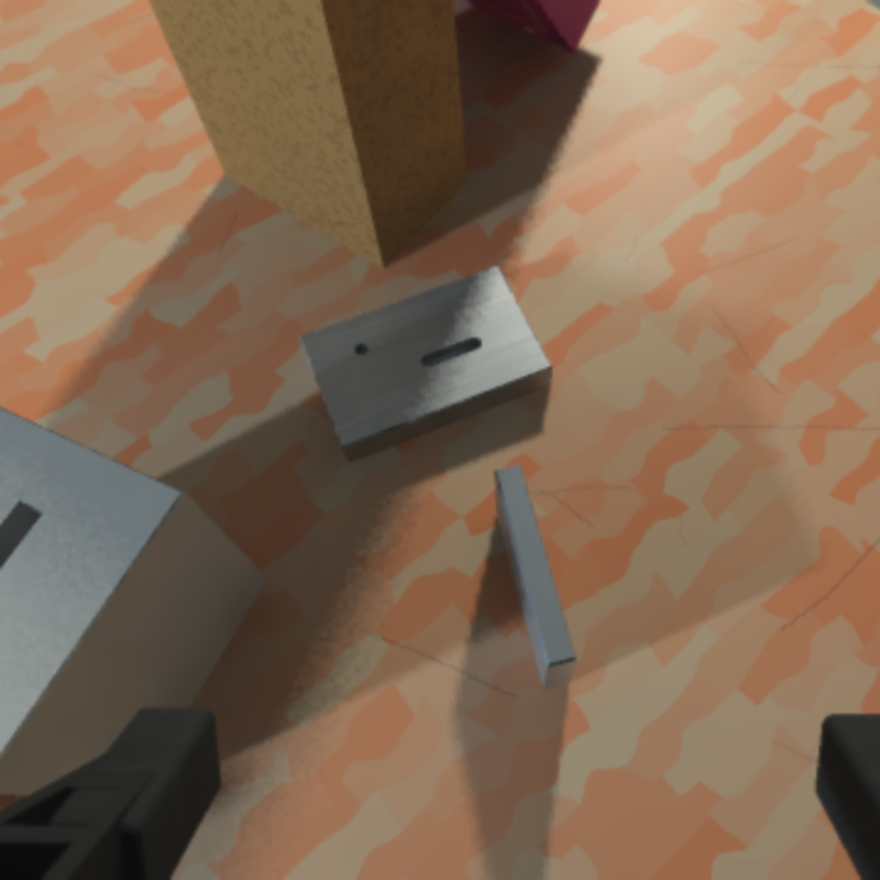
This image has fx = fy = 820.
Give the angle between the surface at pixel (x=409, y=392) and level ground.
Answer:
about 0°
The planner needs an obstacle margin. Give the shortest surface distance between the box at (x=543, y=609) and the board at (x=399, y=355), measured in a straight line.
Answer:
about 3.2 cm
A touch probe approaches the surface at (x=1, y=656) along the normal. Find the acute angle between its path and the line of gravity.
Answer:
about 0°
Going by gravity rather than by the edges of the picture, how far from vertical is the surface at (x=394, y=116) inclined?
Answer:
about 0°
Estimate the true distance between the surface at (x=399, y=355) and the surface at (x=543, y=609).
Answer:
about 9.4 cm
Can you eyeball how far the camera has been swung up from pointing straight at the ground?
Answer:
about 27°
